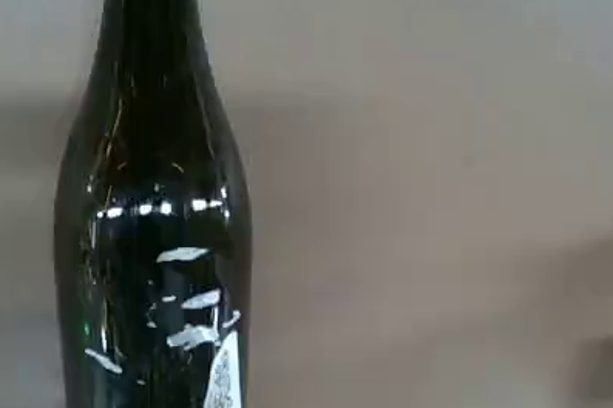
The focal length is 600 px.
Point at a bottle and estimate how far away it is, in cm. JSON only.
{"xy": [152, 206], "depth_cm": 23.3}
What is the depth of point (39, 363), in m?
0.315
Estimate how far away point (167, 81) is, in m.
0.239
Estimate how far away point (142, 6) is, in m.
0.234
